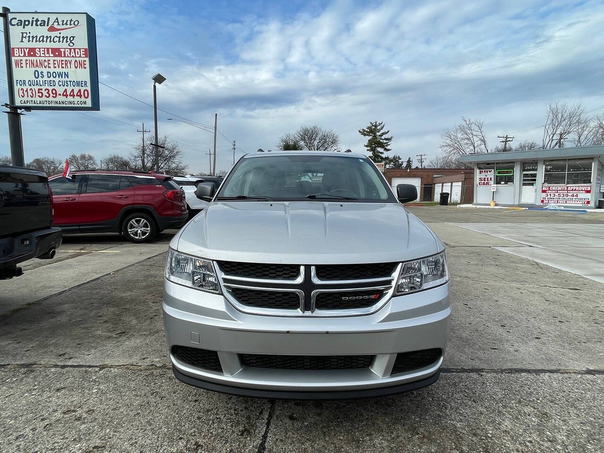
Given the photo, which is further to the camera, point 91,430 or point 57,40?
point 57,40

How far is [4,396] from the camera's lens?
2420mm

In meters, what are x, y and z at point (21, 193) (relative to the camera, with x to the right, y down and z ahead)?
(-2.66, -0.32, 3.50)

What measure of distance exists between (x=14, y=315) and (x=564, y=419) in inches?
195

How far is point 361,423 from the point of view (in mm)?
2166

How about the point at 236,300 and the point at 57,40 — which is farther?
the point at 57,40

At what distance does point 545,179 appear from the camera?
25.3 m

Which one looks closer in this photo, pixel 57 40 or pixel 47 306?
pixel 47 306

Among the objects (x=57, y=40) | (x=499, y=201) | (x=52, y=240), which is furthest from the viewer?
(x=499, y=201)

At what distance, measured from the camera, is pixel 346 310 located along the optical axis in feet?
6.33

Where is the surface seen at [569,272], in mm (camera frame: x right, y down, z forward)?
(4434, 762, 6094)

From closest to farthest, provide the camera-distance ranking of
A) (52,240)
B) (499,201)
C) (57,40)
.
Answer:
(52,240)
(57,40)
(499,201)

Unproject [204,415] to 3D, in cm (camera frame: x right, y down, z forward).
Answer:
(-59, 114, 222)

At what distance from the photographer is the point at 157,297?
4543 millimetres

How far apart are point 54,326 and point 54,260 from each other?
383 centimetres

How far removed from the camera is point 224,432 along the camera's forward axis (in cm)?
207

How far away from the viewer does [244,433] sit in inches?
81.3

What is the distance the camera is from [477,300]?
4516mm

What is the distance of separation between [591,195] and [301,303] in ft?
94.3

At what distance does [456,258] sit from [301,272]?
609 centimetres

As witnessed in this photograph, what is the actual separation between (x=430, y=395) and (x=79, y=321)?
11.2 feet

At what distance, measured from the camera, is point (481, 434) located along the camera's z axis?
2.08 m

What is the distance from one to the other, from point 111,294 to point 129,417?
2859 millimetres
